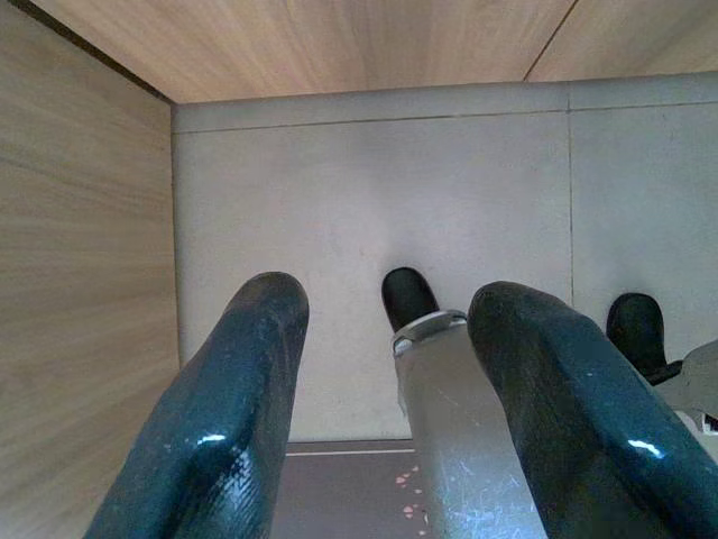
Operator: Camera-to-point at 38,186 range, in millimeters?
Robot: 418
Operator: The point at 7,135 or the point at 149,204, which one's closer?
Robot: point at 7,135
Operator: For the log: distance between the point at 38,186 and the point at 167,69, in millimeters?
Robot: 198
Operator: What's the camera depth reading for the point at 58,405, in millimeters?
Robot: 441
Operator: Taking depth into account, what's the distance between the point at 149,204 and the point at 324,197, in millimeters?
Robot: 235
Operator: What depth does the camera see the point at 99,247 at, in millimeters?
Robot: 501
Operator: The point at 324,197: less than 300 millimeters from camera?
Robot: No.
